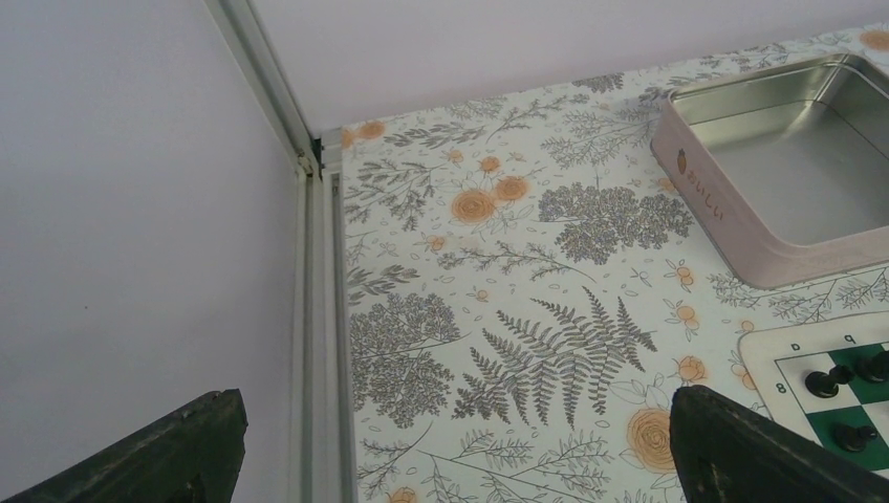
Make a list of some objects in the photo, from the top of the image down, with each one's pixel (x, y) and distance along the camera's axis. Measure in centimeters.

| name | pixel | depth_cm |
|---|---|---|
| green and white chessboard | [779, 362] | 31.4 |
| black chess piece | [823, 385] | 29.5 |
| black chess piece | [852, 439] | 27.9 |

